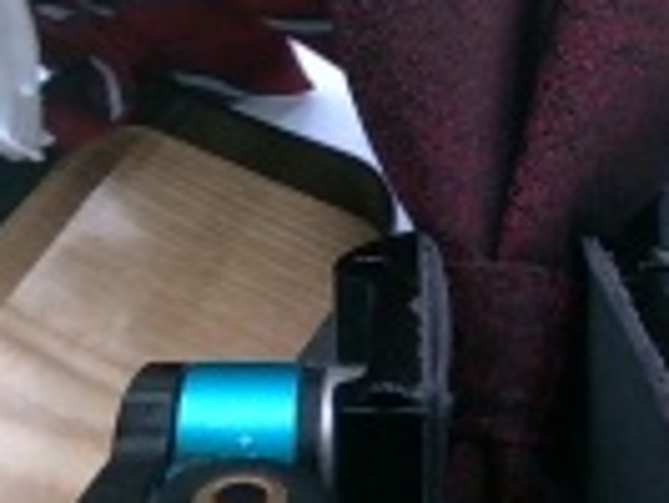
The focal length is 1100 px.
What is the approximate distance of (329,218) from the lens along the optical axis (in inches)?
10.04

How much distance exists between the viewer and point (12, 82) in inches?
8.48

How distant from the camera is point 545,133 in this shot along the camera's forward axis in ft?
0.32

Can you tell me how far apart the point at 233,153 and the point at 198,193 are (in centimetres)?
1.3

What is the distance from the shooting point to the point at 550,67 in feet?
0.32

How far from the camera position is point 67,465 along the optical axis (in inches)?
9.12

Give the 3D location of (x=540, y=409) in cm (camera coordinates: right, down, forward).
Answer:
(1.8, 1.4, 9.6)

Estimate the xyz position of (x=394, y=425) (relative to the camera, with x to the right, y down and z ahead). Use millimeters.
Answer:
(4, 12, 74)

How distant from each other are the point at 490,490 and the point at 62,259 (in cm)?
18.5

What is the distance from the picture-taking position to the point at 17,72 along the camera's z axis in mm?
214

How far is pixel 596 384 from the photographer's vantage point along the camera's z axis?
8.9 centimetres

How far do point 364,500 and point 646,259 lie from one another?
3.9 cm

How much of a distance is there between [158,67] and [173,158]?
0.02 m

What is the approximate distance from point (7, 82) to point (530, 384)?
0.15m

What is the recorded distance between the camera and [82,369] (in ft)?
0.80

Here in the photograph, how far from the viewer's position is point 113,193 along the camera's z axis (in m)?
0.27

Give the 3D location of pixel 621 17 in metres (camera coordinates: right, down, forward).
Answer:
(0.026, -0.021, 0.096)
